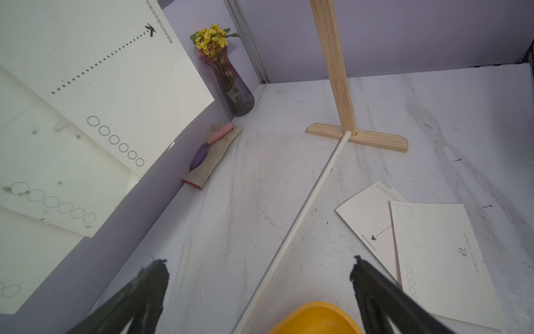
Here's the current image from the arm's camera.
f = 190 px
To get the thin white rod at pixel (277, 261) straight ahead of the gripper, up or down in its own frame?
down
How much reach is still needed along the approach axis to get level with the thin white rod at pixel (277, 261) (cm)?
17.0
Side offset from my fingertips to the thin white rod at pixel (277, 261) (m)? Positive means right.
0.026
